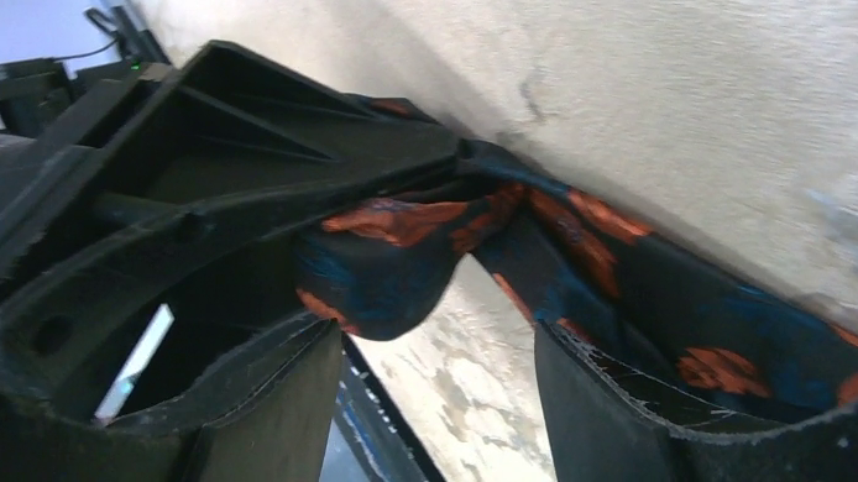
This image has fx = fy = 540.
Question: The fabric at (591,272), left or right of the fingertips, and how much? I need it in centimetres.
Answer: 4.4 cm to the right.

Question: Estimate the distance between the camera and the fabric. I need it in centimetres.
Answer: 14.8 cm.

